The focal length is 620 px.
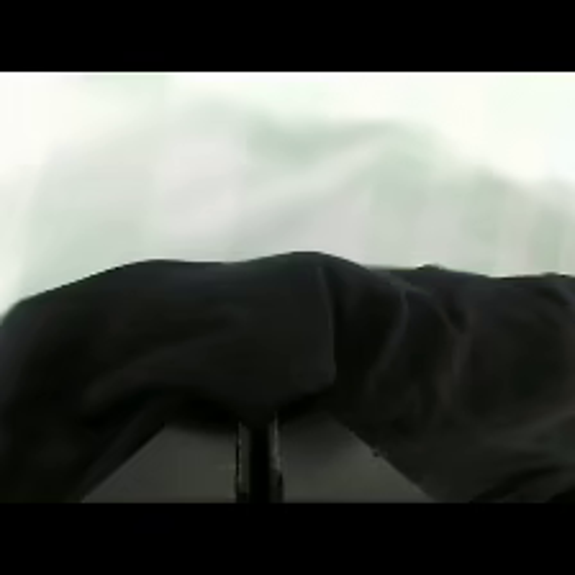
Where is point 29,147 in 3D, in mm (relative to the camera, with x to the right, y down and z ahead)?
(-79, -50, 204)

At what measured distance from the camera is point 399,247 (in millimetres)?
326

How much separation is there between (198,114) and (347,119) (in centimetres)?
8.4

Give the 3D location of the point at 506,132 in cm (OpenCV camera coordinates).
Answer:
(14.8, -10.2, 38.0)

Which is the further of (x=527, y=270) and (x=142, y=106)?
(x=527, y=270)

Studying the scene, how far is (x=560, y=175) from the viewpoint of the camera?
425mm

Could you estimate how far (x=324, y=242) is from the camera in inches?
11.49

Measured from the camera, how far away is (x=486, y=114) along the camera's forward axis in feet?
1.197

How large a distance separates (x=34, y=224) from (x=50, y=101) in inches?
1.65

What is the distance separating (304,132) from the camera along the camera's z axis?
10.94 inches

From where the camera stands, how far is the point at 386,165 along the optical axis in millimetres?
314

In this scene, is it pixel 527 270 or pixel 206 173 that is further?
pixel 527 270

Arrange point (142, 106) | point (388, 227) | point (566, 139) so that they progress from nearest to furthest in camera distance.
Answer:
point (142, 106) → point (388, 227) → point (566, 139)

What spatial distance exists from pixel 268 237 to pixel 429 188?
0.116 metres

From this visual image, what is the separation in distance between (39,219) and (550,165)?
0.345 m

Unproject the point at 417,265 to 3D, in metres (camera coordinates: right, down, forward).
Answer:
(0.081, -0.017, 0.336)

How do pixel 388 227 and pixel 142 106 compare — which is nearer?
pixel 142 106

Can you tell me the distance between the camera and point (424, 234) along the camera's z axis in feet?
1.109

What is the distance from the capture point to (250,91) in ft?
0.845

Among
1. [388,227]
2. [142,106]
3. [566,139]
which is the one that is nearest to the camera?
[142,106]

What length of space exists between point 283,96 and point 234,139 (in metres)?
0.034

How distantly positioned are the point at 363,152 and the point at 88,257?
0.491ft

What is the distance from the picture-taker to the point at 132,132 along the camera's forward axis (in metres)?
0.226
